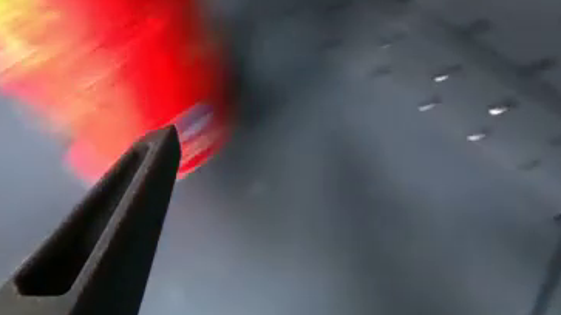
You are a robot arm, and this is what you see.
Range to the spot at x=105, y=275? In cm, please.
about 8.7 centimeters
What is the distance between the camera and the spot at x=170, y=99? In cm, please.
about 18.8 centimeters
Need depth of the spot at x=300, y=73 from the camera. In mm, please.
about 233 millimeters
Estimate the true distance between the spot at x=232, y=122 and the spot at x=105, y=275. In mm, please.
about 155 millimeters
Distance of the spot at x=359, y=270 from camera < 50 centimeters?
yep
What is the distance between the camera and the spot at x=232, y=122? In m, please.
about 0.237 meters
